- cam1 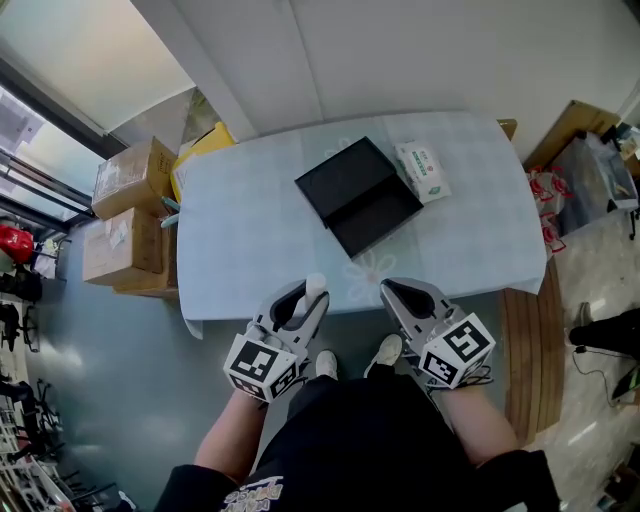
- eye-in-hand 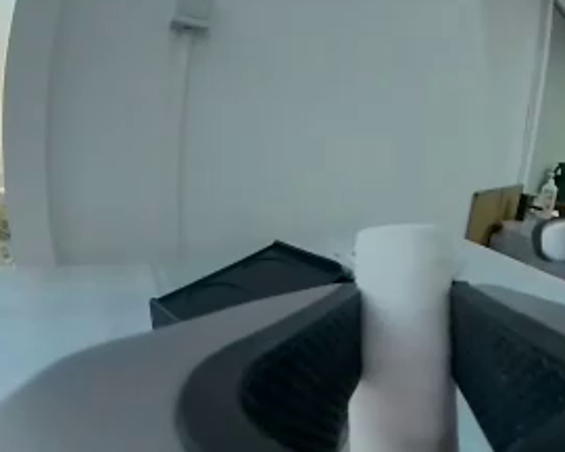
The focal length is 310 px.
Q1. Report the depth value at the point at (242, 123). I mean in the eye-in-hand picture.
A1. 78.4 cm.

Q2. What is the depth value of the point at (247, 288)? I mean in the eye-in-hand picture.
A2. 47.4 cm.

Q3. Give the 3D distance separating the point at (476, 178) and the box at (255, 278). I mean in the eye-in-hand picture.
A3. 138.5 cm.

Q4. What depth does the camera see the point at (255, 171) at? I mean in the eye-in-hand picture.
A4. 84.9 cm.

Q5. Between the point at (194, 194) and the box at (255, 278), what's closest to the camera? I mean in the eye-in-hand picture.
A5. The box at (255, 278).

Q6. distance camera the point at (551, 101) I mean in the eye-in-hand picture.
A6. 180.0 cm.

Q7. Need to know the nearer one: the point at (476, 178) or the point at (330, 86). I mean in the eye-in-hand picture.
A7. The point at (330, 86).

